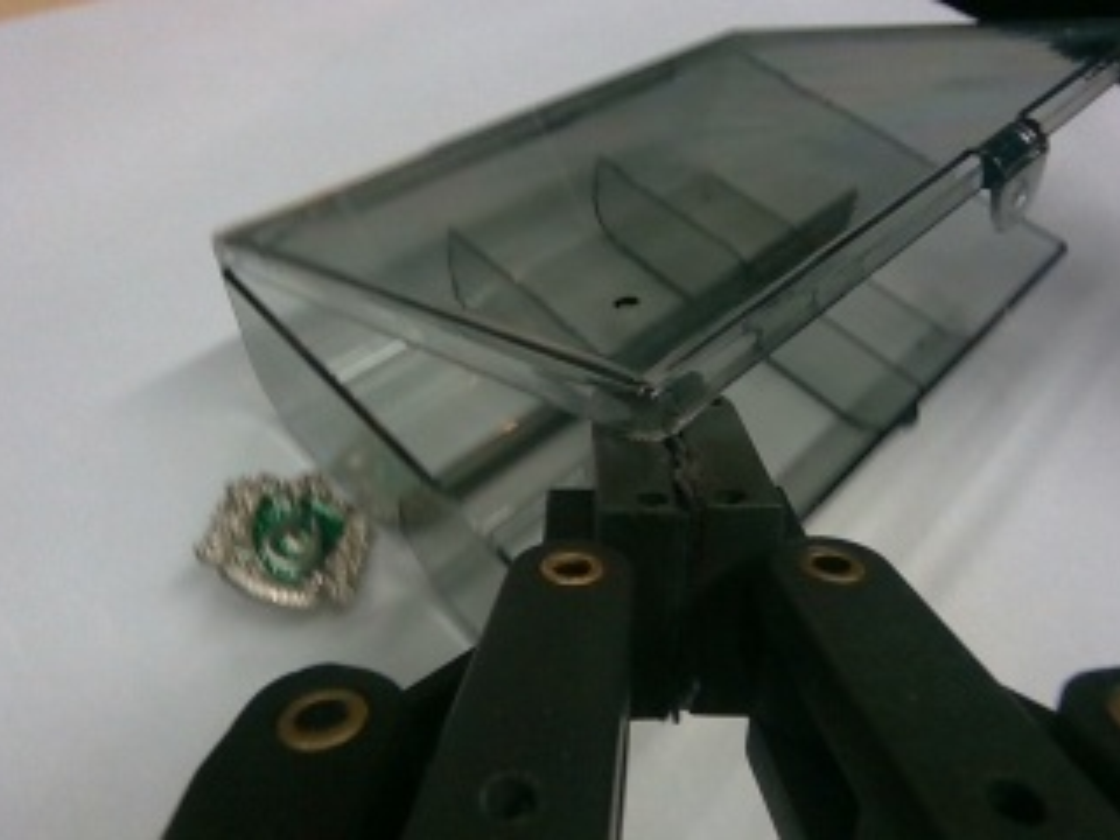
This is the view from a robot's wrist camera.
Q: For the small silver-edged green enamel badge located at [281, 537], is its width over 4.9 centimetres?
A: No.
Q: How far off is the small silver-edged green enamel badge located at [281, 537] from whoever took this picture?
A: 16.1 centimetres.
